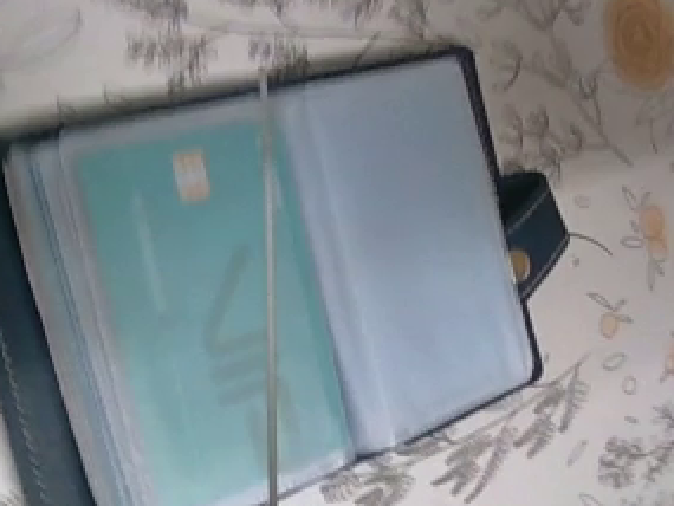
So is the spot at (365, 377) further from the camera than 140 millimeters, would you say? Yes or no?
yes
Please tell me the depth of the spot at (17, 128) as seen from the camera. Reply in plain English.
The distance between the lens and the spot at (17, 128) is 203 millimeters.
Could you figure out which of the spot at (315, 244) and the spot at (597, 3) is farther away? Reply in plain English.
When the spot at (315, 244) and the spot at (597, 3) are compared by camera distance, the farther is the spot at (597, 3).
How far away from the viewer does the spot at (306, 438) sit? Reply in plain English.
Seen from the camera, the spot at (306, 438) lies at a depth of 228 millimeters.
